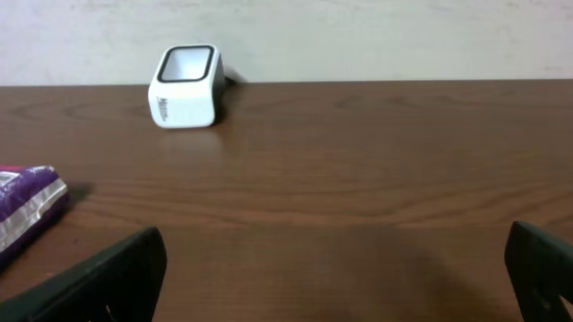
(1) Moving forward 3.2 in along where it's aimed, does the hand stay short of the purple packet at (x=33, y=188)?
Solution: Yes
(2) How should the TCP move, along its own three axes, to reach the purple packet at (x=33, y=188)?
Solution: Move the gripper 10.8 in left, 4.0 in down and 7.3 in forward.
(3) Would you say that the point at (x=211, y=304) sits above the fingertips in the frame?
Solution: No.
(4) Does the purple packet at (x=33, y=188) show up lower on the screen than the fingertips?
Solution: No.
